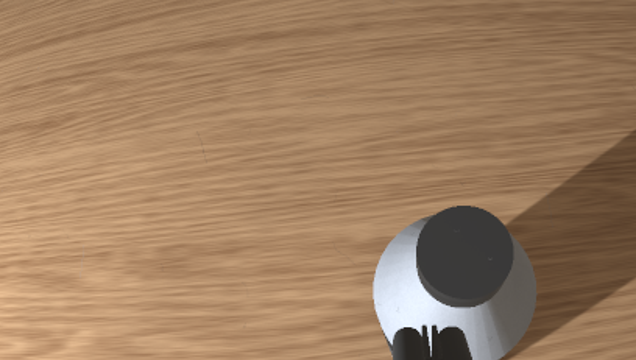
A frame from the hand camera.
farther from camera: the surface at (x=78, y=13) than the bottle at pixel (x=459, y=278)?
yep

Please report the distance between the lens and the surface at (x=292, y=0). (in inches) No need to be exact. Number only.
17

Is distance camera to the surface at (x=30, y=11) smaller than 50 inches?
yep

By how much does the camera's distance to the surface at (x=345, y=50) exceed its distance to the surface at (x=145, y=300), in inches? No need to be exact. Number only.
2

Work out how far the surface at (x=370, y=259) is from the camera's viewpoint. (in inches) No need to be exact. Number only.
13

